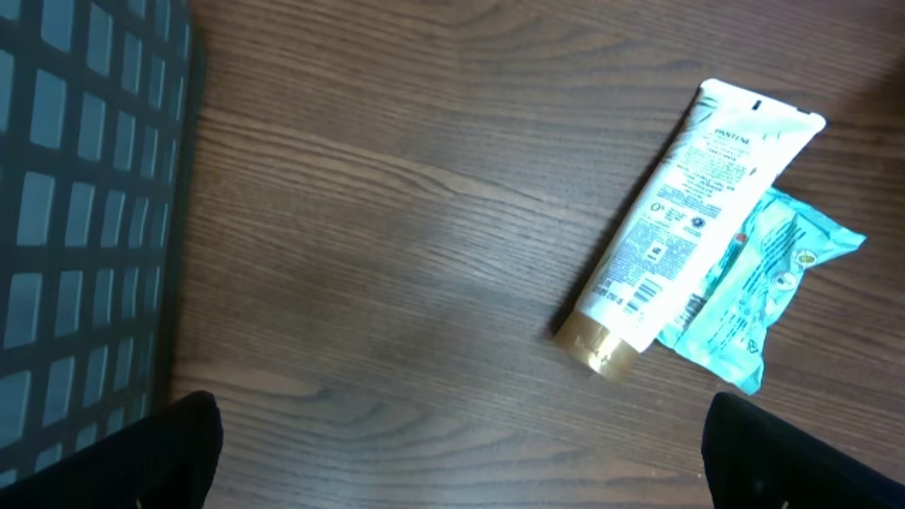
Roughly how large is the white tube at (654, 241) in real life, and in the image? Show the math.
Physical size ≈ 20.7 cm
Edges: (570, 350), (768, 97)
Apparent size = √((768 - 570)² + (350 - 97)²) = 321 px
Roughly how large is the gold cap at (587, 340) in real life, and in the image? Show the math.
Physical size ≈ 4.6 cm
Edges: (564, 325), (630, 369)
Apparent size = √((630 - 564)² + (369 - 325)²) = 79 px
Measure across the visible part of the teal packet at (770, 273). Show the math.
Physical size ≈ 11.7 cm
Edges: (705, 366), (815, 211)
Apparent size = √((815 - 705)² + (366 - 211)²) = 190 px
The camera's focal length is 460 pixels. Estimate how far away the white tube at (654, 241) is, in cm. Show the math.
Distance from the camera = focal length × physical size / apparent size = 460 × 20.7 / 321 = 29.7 cm
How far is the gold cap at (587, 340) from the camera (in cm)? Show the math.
Distance from the camera = focal length × physical size / apparent size = 460 × 4.6 / 79 = 26.8 cm
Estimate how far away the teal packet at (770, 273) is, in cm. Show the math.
Distance from the camera = focal length × physical size / apparent size = 460 × 11.7 / 190 = 28.3 cm
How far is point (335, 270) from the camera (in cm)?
30.9
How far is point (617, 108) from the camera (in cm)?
31.7
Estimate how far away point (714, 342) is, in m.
0.290
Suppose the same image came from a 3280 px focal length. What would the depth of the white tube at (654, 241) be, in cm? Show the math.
Distance from the camera = focal length × physical size / apparent size = 3280 × 20.7 / 321 = 211.5 cm
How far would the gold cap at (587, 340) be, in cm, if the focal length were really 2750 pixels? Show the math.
Distance from the camera = focal length × physical size / apparent size = 2750 × 4.6 / 79 = 160.1 cm
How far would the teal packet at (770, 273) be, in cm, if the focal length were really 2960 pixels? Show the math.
Distance from the camera = focal length × physical size / apparent size = 2960 × 11.7 / 190 = 182.3 cm
